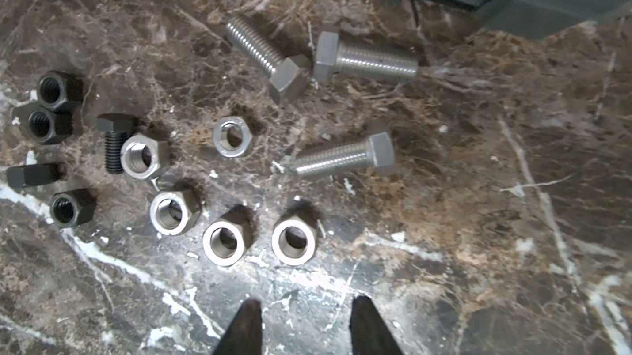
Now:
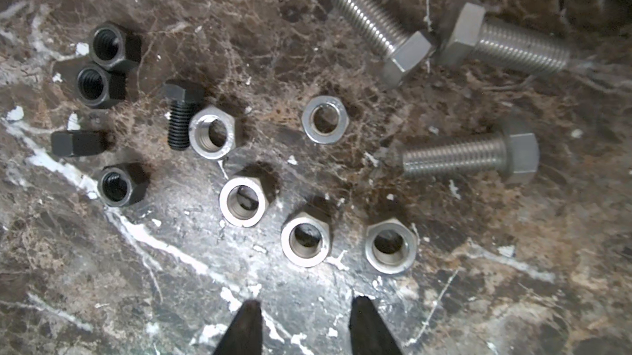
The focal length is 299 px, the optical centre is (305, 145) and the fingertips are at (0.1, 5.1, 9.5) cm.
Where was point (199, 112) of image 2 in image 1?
[128, 140]
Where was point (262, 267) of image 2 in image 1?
[196, 271]
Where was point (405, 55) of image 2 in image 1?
[279, 78]
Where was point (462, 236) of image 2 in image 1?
[360, 226]
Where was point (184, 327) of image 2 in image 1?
[134, 333]
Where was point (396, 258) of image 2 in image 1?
[302, 251]
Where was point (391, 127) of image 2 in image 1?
[291, 137]
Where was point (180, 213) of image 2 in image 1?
[123, 229]
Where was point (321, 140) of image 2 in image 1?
[230, 154]
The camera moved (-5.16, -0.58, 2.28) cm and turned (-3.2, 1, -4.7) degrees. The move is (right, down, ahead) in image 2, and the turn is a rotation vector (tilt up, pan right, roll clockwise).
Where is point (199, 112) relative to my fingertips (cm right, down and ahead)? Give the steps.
Match in image 1: (128, 140)
Lens distortion: small
With the camera's turn undone = (128, 140) rotated by (3.2, -1, 4.7) degrees = (122, 108)
Parallax in x = 122 - 199 = -77 px
Pixels from centre = 122 - 305 = -183 px
Depth = (focal length * move right - pixels from centre * move ahead) / parallax = (299 * (-5.16) - (-183) * 2.28) / (-77) = (-1542.84 - (-417.24)) / (-77) = -1125.6 / (-77) = 14.6 cm
Right of the camera = (x - centre x) * depth / focal length = (199 - 305) * 14.6 / 299 = -5.2 cm
Down from the camera = (y - centre y) * depth / focal length = (112 - 145) * 14.6 / 299 = -1.6 cm
From the fingertips = (right, down, depth) - fingertips = (-5.2, -1.6, 14.6) - (0.1, 5.1, 9.5) = (-5.3, -6.7, 5.1) cm
Between the fingers? no
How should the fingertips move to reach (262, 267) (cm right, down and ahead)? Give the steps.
Match in image 1: (196, 271)
Lens distortion: small
With the camera's turn undone = (196, 271) rotated by (3.2, -1, 4.7) degrees = (183, 243)
Parallax in x = 183 - 262 = -79 px
Pixels from centre = 183 - 305 = -122 px
Depth = (focal length * move right - pixels from centre * move ahead) / parallax = (299 * (-5.16) - (-122) * 2.28) / (-79) = (-1542.84 - (-278.16)) / (-79) = -1264.68 / (-79) = 16.0 cm
Right of the camera ≈ -2.3 cm
Down from the camera ≈ 6.1 cm
From the fingertips = (right, down, depth) - fingertips = (-2.3, 6.1, 16.0) - (0.1, 5.1, 9.5) = (-2.4, 1.0, 6.5) cm
Between the fingers? no
